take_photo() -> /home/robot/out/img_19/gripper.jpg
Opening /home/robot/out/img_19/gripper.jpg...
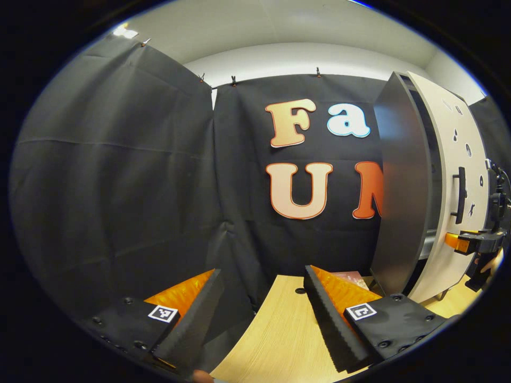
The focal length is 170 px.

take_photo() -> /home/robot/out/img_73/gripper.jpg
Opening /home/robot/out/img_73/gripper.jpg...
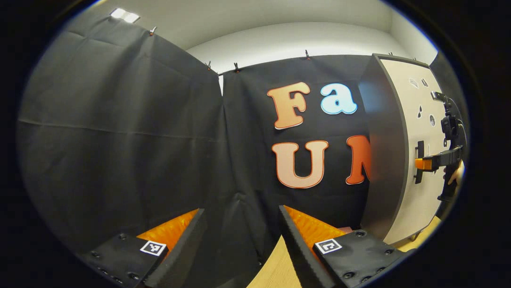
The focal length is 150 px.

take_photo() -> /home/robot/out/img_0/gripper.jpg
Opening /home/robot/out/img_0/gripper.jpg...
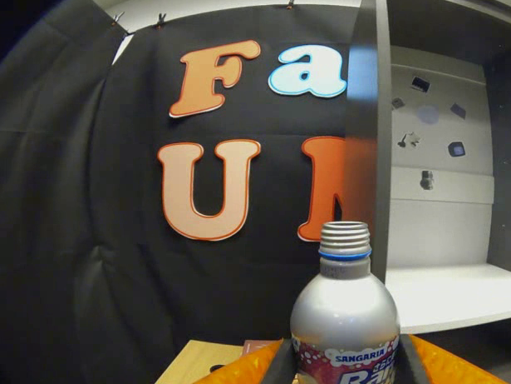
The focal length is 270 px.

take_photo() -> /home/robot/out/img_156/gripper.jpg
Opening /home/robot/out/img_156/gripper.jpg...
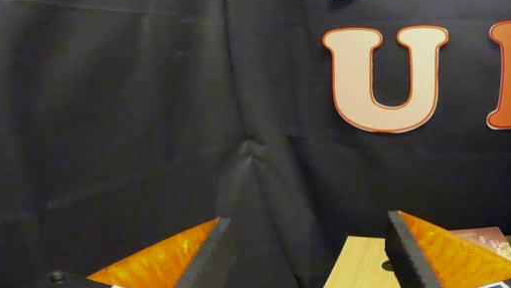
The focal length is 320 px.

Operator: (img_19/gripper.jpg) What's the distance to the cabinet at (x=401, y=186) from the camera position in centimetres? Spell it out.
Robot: forty centimetres
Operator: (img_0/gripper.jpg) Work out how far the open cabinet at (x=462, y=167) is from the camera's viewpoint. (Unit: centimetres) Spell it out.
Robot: forty-five centimetres
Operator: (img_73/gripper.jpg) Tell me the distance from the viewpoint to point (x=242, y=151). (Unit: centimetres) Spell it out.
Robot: ninety-four centimetres
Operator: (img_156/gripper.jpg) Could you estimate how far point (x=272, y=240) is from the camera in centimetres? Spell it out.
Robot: ninety-six centimetres
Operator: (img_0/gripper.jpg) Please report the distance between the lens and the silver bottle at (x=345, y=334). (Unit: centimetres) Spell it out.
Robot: nine centimetres
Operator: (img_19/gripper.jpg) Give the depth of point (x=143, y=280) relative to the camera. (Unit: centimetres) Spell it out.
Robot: thirty-nine centimetres
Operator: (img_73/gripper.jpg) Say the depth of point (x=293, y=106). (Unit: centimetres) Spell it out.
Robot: ninety centimetres
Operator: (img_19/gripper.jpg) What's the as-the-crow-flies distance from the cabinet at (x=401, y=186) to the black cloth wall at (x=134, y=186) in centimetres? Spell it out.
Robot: eighty-five centimetres
